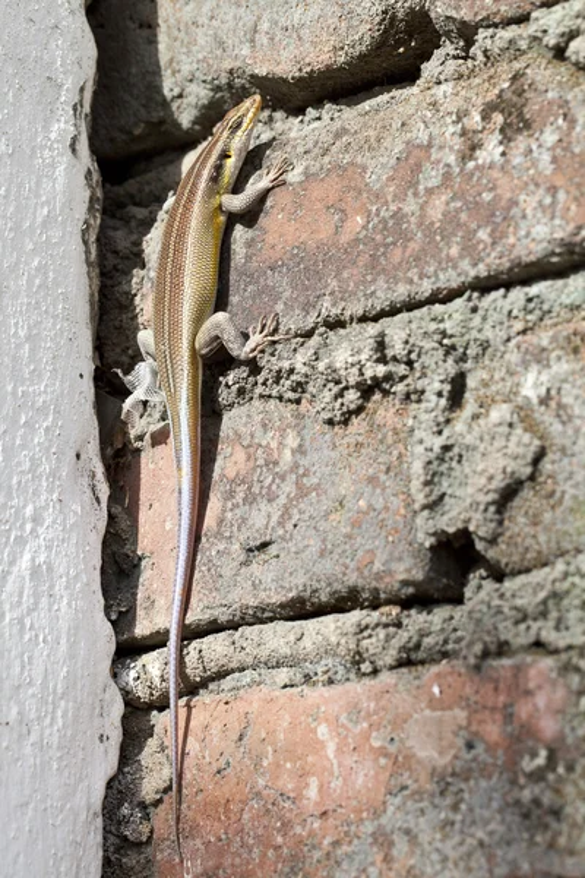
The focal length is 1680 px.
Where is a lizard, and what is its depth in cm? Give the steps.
Pixel: (199, 341)
Opposite edges: (182, 856), (234, 107)
Span in the image = √((234 - 182)² + (856 - 107)²) = 751 px
True span ≈ 20.0 cm
Depth = focal length · true span / span in the image = 1680 · 20.0 / 751 = 44.7 cm
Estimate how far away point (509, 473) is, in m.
0.344
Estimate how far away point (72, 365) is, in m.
0.424
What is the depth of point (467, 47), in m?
0.385
